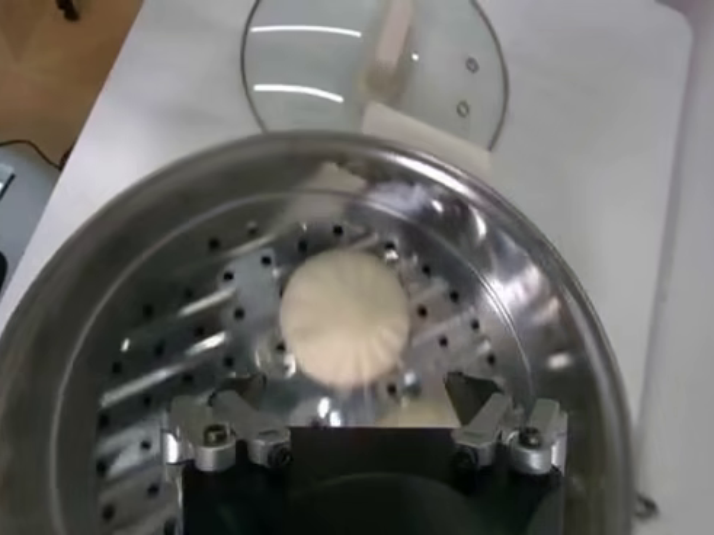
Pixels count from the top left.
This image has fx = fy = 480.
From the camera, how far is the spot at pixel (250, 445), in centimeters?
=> 14.5 centimeters.
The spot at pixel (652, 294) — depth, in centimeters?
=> 51.4 centimeters.
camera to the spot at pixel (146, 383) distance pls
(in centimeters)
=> 26.2 centimeters.
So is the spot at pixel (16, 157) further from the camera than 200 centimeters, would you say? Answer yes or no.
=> No.
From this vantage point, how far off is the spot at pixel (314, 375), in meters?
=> 0.263 meters.
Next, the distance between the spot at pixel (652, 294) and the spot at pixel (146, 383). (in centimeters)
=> 49.9 centimeters.
